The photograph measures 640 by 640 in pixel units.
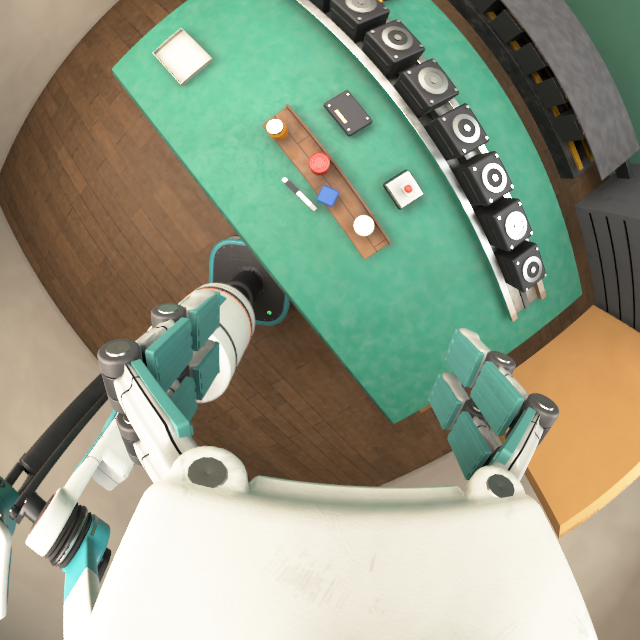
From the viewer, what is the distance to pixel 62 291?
1741 millimetres

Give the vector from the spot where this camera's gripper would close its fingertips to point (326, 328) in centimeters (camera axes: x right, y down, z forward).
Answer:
(1.5, 1.3, 85.9)

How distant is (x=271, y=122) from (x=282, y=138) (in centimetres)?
7.6

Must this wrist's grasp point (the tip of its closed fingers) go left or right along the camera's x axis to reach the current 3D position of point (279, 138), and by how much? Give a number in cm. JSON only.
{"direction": "left", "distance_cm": 12.3}

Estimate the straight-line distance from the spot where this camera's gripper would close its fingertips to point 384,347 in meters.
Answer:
0.918

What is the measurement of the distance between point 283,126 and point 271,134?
44 millimetres

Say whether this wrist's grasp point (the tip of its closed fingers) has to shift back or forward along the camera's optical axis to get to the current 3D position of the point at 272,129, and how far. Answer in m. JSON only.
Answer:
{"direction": "forward", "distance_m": 0.515}

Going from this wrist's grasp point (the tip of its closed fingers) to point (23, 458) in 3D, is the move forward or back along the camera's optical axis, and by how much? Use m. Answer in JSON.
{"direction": "forward", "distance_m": 0.167}

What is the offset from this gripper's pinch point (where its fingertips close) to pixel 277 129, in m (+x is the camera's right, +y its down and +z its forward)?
(-0.122, -0.531, 0.515)

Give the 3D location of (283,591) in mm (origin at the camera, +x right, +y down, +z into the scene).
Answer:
(-5, 37, 27)

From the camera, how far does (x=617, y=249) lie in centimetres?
64.7

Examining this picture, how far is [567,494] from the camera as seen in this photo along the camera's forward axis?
0.536m

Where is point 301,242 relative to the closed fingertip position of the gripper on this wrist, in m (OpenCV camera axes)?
(-0.066, -0.260, 0.742)

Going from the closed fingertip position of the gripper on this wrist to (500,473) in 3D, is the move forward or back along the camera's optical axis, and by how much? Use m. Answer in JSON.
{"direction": "back", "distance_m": 0.095}

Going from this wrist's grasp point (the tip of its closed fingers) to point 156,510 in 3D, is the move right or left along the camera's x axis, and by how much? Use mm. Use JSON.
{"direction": "left", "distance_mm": 34}

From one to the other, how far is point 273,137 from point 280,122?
0.182 ft

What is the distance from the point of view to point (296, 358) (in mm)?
1924

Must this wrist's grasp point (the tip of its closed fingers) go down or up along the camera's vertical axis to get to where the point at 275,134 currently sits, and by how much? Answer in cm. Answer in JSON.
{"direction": "up", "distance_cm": 52.3}

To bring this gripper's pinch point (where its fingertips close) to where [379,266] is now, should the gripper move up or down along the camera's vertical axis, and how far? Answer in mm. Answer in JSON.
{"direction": "up", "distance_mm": 189}

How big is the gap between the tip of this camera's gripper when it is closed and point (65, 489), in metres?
0.412
